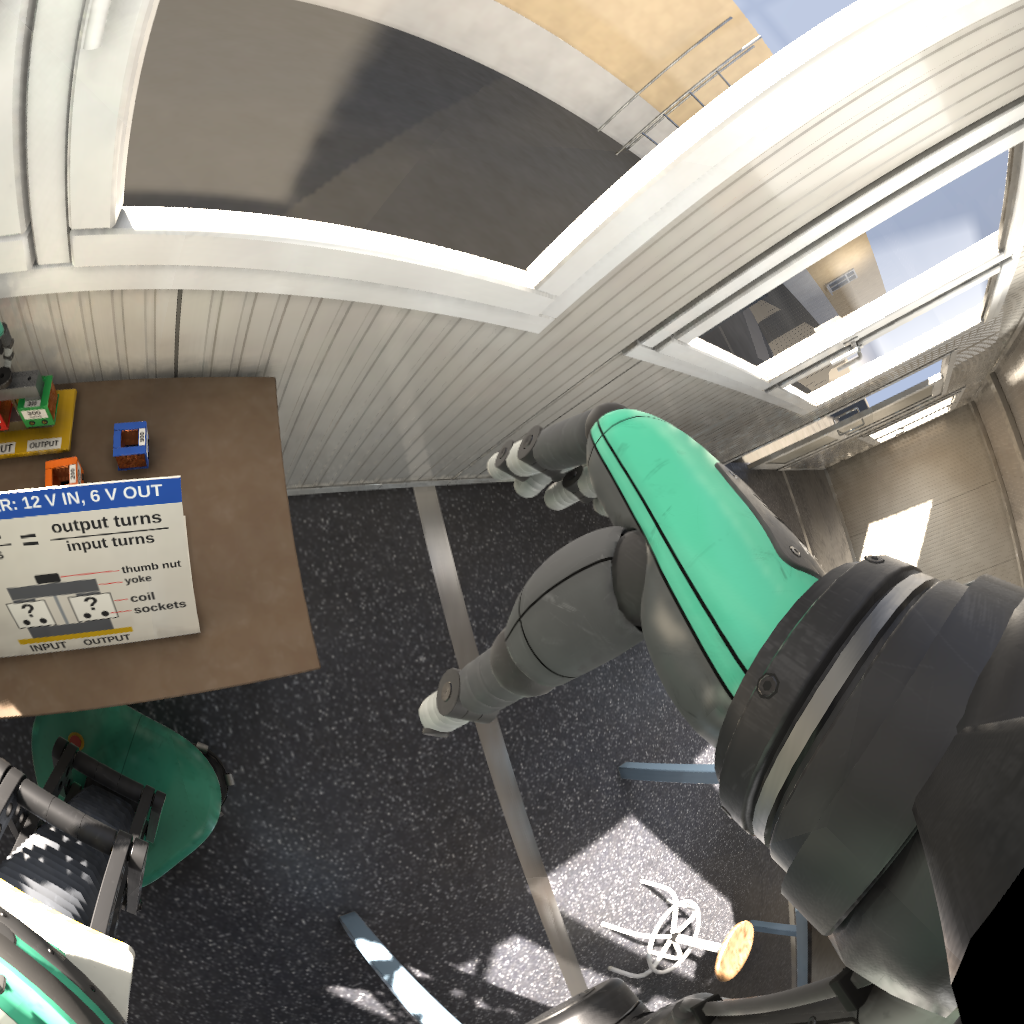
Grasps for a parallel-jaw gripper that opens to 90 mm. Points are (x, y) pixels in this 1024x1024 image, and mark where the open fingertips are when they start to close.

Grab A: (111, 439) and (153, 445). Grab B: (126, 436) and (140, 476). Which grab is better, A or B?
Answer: A

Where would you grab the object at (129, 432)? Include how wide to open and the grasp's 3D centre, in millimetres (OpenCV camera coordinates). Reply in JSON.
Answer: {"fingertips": [[110, 448], [152, 445]], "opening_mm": 77, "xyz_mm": [-622, -106, 579]}

